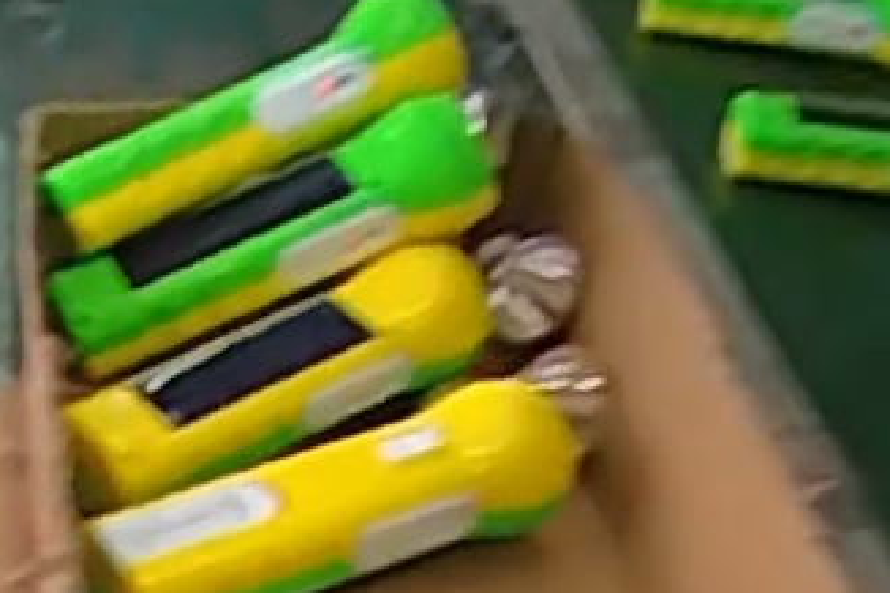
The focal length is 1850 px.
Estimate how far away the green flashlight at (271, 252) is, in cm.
67.7
